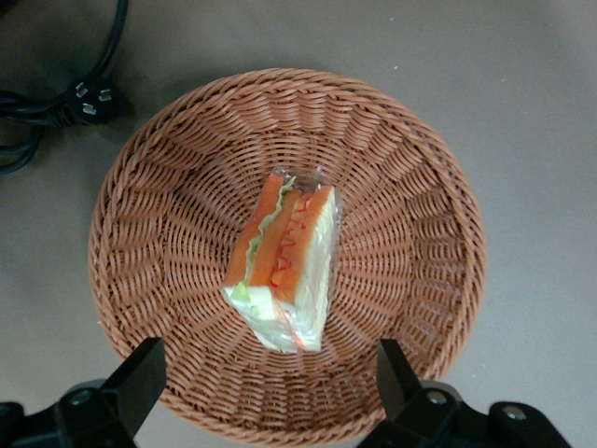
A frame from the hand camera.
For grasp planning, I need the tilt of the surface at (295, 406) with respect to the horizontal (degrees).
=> 60
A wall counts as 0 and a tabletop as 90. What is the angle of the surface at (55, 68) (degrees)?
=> 90
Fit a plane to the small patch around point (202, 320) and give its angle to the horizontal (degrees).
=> 3
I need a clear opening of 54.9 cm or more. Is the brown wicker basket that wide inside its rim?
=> nope
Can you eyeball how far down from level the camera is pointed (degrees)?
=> 79
